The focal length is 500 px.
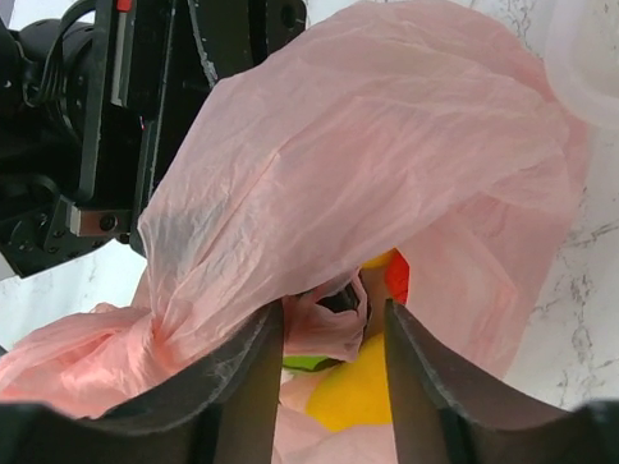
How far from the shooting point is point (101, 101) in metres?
0.169

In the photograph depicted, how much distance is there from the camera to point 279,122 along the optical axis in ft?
0.470

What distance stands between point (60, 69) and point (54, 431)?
204 mm

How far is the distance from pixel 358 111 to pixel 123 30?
0.080 meters

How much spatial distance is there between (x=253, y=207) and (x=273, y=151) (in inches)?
0.65

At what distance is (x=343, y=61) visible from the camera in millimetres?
155

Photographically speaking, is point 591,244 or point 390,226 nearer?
point 390,226

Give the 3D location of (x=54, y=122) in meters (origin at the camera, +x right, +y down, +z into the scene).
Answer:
(-0.110, -0.048, 0.223)

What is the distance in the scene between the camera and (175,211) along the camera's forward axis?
14.4cm

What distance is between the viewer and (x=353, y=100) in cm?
14.6

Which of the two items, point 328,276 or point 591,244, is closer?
point 328,276

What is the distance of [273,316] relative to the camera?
0.436 feet

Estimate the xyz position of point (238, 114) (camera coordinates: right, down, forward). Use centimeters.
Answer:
(-2.0, -3.4, 14.7)

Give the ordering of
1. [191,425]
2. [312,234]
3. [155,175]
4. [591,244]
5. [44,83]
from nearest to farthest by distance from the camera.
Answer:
1. [191,425]
2. [312,234]
3. [155,175]
4. [44,83]
5. [591,244]

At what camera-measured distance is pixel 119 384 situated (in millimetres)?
143

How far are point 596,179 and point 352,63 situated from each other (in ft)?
0.748

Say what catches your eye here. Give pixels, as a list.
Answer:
- yellow fruit (349, 396)

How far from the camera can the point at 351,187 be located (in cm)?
14.0
